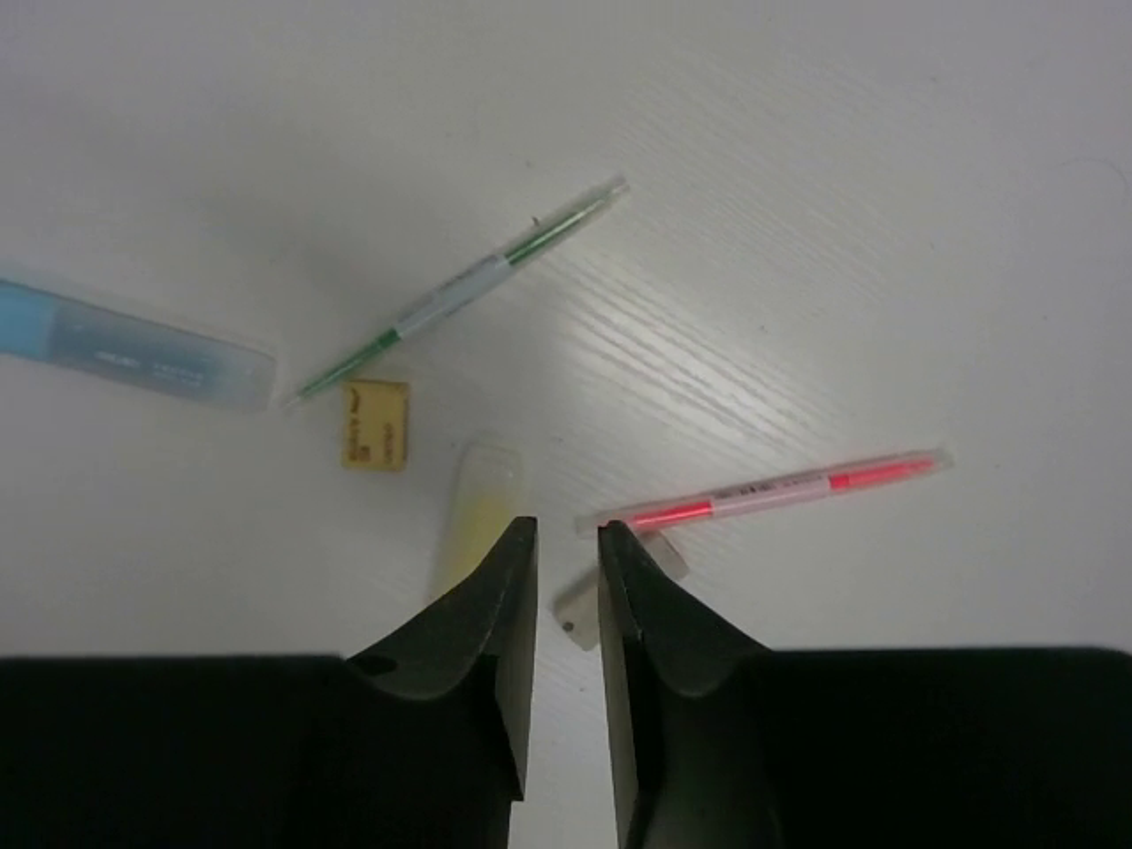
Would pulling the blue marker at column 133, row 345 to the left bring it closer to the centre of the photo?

no

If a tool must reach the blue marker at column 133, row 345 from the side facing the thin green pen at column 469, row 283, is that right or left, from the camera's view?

right

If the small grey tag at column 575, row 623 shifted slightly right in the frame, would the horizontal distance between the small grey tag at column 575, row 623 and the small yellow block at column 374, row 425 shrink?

no

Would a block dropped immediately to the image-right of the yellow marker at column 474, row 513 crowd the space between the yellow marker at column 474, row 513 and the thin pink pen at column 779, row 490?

yes

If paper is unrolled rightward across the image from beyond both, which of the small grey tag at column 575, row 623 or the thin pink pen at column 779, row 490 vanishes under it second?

the thin pink pen

